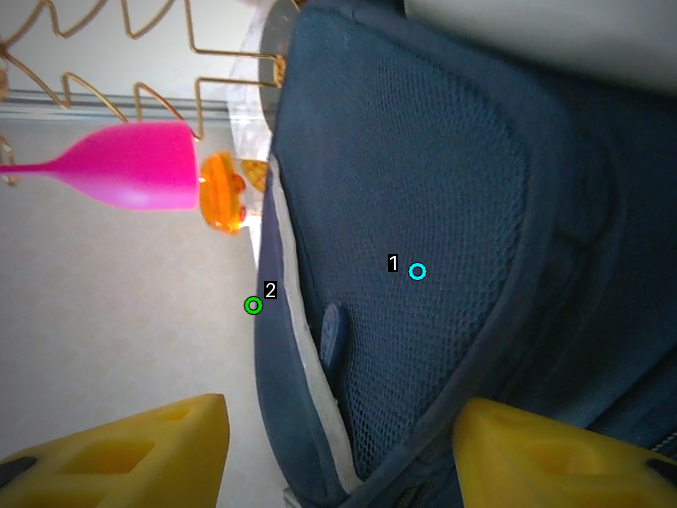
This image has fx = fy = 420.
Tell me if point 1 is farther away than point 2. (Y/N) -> N
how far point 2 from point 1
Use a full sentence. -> Taking depth into account, point 2 and point 1 are 71.8 cm apart.
